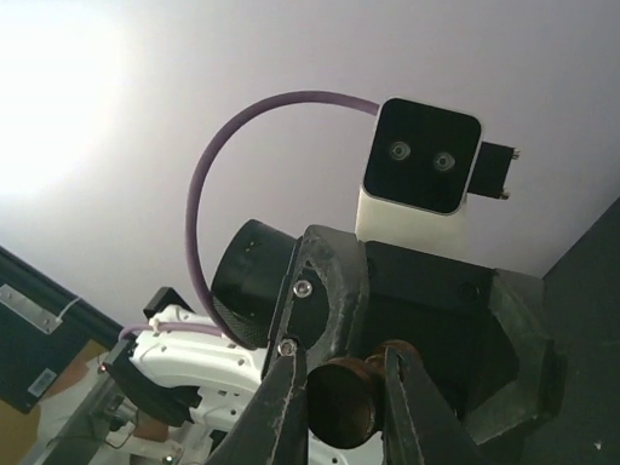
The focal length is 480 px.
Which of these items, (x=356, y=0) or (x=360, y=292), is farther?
(x=356, y=0)

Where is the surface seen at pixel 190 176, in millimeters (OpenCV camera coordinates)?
(-186, -89, 747)

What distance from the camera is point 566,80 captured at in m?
0.665

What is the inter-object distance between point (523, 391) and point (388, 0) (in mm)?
642

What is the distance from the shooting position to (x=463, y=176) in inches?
7.39

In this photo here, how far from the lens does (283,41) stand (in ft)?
2.197

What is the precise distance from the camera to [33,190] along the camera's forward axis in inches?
30.53

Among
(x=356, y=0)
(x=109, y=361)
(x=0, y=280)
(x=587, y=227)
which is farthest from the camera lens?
(x=0, y=280)

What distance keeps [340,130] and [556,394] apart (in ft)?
2.032

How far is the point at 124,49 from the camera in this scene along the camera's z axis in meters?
0.693

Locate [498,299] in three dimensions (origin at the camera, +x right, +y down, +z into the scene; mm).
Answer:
(67, 24, 166)

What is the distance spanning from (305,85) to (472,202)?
1.024ft

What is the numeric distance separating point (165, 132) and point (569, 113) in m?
0.611

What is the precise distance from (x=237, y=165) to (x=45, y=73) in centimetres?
31.8

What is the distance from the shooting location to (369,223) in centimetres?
20.3

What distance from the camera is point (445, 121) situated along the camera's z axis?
7.26 inches

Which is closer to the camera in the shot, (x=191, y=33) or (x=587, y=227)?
(x=191, y=33)

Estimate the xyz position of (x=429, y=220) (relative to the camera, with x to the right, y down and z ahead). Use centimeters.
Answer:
(5.0, -0.5, 19.5)

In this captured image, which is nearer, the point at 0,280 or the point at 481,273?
the point at 481,273

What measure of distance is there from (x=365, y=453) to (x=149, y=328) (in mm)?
238

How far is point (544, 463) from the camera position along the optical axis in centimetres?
49.0

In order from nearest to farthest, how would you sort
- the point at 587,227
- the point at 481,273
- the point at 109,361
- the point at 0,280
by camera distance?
the point at 481,273 < the point at 109,361 < the point at 587,227 < the point at 0,280

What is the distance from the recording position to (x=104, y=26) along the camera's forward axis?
2.244ft
